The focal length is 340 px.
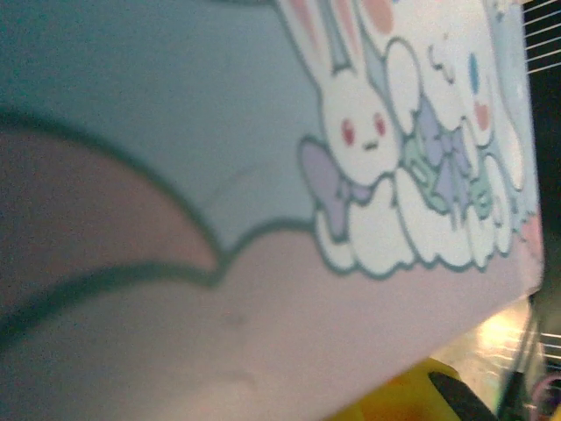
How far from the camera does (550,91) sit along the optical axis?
1.713ft

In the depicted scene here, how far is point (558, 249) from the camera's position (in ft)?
1.779

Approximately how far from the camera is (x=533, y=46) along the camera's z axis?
1.734 ft

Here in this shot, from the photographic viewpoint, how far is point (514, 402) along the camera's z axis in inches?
14.89

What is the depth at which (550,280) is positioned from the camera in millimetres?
555

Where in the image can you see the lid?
(264, 132)

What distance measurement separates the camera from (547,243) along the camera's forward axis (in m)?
0.552

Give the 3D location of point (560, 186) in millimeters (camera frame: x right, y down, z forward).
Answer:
(440, -37, 530)

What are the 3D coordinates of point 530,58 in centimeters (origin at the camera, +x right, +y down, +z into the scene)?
(39.5, -23.9, 53.3)

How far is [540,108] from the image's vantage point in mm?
534

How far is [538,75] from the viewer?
53.0cm
